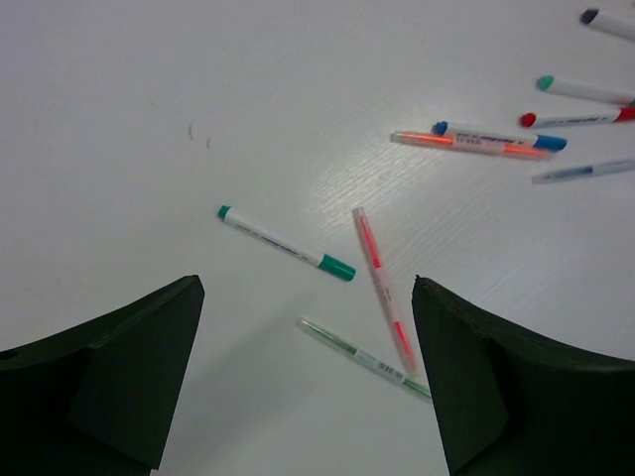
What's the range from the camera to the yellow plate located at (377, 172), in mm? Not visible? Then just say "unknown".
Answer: unknown
Depth estimate for the teal-capped white pen located at (286, 245), please. Give it in mm. Not visible? Then just say "unknown".
Answer: 320
the depth at the thin green pen located at (364, 360), in mm? Not visible? Then just say "unknown".
Answer: 325
How far away from the viewer does the point at (68, 62) sit, in mm?
Answer: 308
